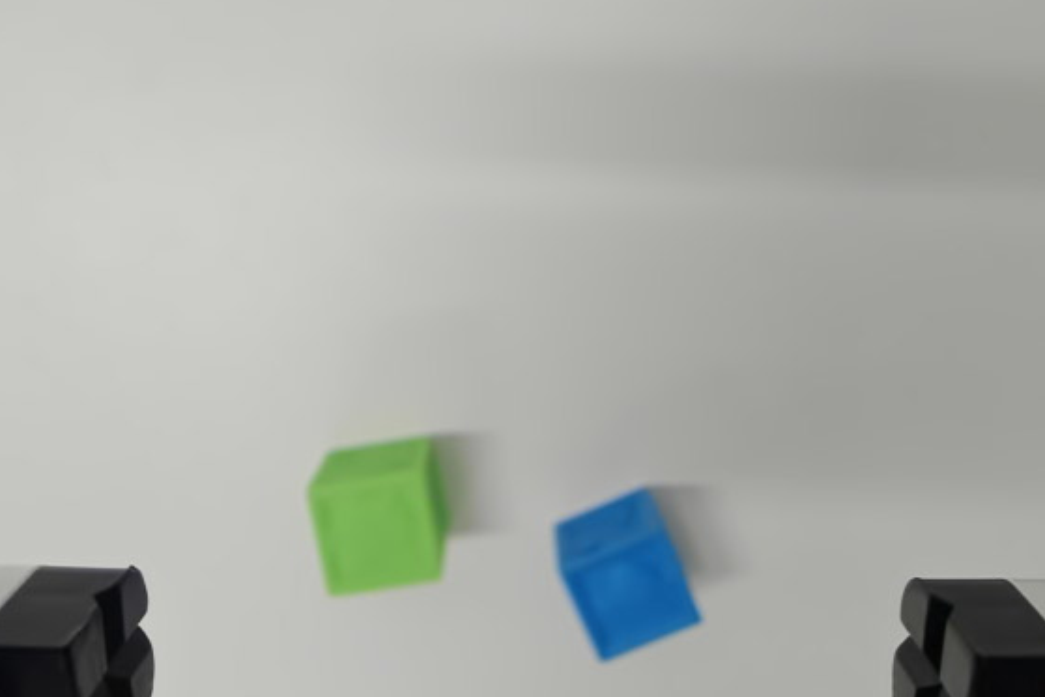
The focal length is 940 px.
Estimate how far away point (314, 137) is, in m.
0.446
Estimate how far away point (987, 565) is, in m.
0.506
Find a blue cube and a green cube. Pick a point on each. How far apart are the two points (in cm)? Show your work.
Blue cube: pixel (625, 570), depth: about 44.9 cm
Green cube: pixel (382, 512), depth: about 43.3 cm
Gap in the image plane: about 11.6 cm
Depth gap = 44.9 - 43.3 = 1.6 cm
Total distance = sqrt(gap in the image plane^2 + depth gap^2) = sqrt(11.6^2 + 1.6^2) = 11.7 cm
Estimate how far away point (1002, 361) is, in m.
0.482
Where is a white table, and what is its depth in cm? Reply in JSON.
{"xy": [529, 139], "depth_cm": 45.0}
